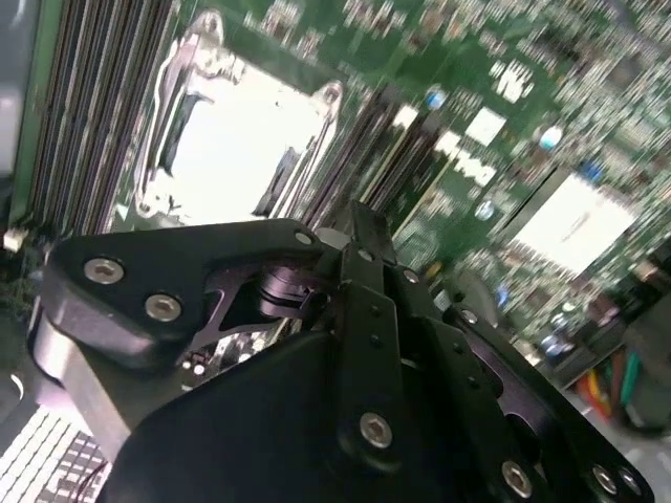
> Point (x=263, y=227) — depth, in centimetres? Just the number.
11
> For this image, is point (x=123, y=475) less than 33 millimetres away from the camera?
no
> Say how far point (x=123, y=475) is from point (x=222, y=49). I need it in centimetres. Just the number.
16
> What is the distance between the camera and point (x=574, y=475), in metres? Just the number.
0.08
